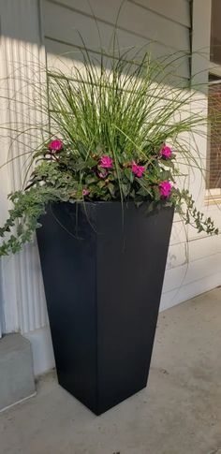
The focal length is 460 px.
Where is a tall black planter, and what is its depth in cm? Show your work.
Location: (103, 296)
Edge pixels: (99, 414), (105, 202)
Apparent span = sqrt((105 - 99)^2 + (414 - 202)^2) = 212 px
Real span ≈ 70.0 cm
Depth = focal length * real span / apparent span = 460 * 70.0 / 212 = 151.9 cm
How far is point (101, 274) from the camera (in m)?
1.41
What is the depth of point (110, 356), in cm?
152.8
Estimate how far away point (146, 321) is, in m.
1.62
